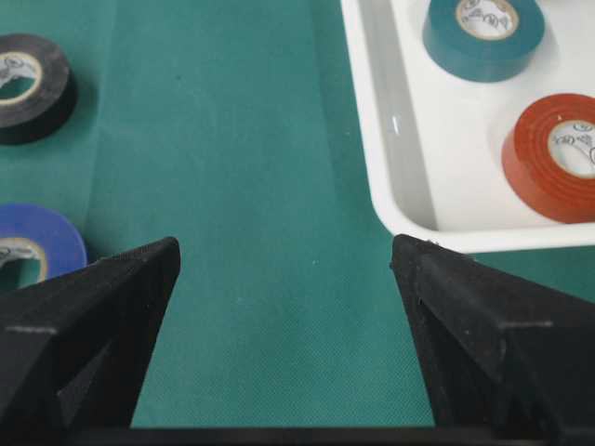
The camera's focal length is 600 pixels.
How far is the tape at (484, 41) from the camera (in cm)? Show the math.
Physical size ≈ 6.7 cm
Edge pixels: (424, 40), (540, 40)
Size in the image = 540 - 424 = 116 px
Depth = focal length * physical size / size in the image = 600 * 6.7 / 116 = 34.7 cm
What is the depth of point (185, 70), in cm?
36.3
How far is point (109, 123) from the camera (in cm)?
34.5
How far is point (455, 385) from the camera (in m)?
0.120
